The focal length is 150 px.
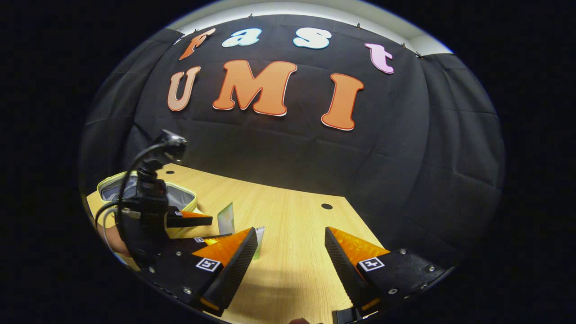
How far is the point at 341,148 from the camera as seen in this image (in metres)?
0.611

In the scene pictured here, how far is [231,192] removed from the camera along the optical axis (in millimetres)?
562

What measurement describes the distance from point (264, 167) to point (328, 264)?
0.525 meters

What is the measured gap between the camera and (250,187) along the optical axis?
2.111ft

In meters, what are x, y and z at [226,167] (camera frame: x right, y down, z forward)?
(-0.324, 0.006, 0.679)

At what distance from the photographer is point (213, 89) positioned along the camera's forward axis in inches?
20.99

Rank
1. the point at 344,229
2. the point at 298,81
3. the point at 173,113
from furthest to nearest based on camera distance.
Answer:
the point at 173,113, the point at 298,81, the point at 344,229

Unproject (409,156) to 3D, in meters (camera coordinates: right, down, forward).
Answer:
(0.659, -0.059, 0.595)

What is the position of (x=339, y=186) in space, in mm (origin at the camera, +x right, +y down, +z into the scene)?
(246, 112, 681)

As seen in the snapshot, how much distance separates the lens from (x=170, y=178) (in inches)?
20.29

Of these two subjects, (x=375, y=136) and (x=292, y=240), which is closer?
(x=292, y=240)

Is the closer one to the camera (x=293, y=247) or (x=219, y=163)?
(x=293, y=247)

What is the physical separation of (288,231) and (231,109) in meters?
0.603

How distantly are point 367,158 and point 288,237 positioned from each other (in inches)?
20.69

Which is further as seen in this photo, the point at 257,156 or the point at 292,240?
the point at 257,156

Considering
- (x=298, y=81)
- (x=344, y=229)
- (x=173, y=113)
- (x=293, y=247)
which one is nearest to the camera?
(x=293, y=247)

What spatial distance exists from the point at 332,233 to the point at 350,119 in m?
0.576

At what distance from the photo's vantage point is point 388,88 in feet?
1.623

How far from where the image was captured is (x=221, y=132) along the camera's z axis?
613 mm

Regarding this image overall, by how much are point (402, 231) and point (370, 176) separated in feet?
1.904

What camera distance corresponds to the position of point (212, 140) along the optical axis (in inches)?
24.81

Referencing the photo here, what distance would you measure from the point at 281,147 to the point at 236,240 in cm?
54.5

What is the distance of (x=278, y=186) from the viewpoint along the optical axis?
2.303ft
